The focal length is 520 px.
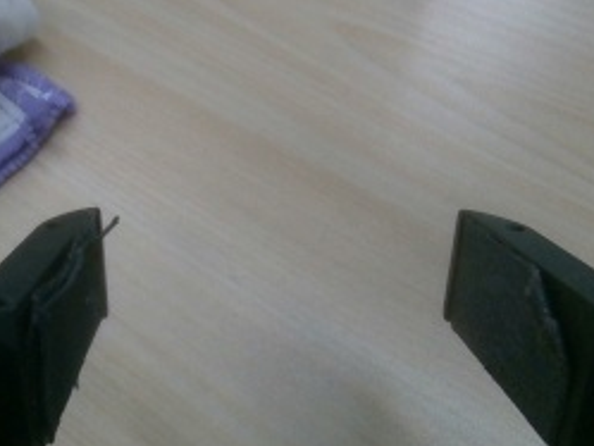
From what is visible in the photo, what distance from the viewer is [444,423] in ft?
0.440

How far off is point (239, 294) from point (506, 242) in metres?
0.079

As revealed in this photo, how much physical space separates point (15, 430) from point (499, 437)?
11.2cm

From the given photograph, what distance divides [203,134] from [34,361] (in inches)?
4.67

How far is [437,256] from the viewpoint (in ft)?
0.515

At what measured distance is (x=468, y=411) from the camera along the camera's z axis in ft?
0.446

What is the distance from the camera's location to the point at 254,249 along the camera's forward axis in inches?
6.04

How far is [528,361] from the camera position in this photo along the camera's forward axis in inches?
3.23

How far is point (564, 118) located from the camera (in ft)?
0.614

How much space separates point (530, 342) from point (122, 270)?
0.107 m

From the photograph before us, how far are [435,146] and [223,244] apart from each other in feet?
0.256

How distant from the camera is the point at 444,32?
20.6 centimetres

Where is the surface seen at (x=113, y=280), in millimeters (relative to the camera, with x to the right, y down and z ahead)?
(-53, 17, 145)

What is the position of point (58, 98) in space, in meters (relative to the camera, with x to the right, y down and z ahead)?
(-0.083, -0.043, 0.171)

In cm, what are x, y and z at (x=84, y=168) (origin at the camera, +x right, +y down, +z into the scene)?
(-7.0, -1.8, 16.3)

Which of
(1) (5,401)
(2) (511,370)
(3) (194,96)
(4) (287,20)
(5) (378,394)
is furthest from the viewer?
(4) (287,20)

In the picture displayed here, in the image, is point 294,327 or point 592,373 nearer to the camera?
point 592,373

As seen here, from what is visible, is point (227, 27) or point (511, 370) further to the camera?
point (227, 27)

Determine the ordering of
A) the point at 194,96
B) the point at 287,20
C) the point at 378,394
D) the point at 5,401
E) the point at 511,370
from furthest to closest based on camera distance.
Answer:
the point at 287,20 > the point at 194,96 > the point at 378,394 > the point at 511,370 > the point at 5,401

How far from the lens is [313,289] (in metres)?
0.149

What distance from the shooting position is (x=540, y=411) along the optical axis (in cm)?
8.0
